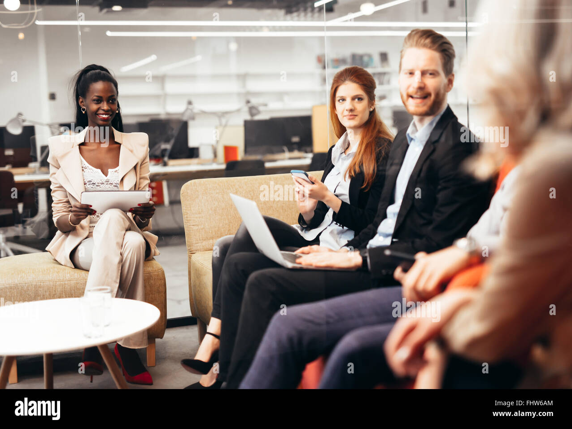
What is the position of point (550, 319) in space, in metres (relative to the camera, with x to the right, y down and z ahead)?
(0.55, 0.22, 1.09)

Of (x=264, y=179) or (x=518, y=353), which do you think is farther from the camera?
(x=264, y=179)

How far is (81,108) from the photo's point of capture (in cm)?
247

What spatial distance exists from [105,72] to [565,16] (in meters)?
1.95

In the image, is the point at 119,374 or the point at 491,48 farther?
the point at 119,374

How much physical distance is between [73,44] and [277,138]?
62.2 inches

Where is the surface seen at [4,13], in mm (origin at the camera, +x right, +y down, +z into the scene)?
(-1910, -1364, 3563)

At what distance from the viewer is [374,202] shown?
1708 millimetres

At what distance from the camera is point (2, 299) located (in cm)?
224

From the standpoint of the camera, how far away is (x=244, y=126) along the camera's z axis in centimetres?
380

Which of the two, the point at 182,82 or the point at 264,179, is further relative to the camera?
the point at 182,82

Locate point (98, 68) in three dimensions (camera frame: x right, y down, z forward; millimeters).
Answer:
(-875, -681, 2460)

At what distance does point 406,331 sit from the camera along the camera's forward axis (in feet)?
4.18

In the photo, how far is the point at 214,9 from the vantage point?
3.71m

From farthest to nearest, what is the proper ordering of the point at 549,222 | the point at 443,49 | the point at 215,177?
1. the point at 215,177
2. the point at 443,49
3. the point at 549,222

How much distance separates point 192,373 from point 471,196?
3.62 ft

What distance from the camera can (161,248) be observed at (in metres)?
2.87

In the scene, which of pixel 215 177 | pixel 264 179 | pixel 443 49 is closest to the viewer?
pixel 443 49

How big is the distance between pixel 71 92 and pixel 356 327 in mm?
2009

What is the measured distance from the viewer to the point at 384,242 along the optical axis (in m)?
1.59

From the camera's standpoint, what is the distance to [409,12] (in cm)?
152

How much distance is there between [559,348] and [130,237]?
1.73m
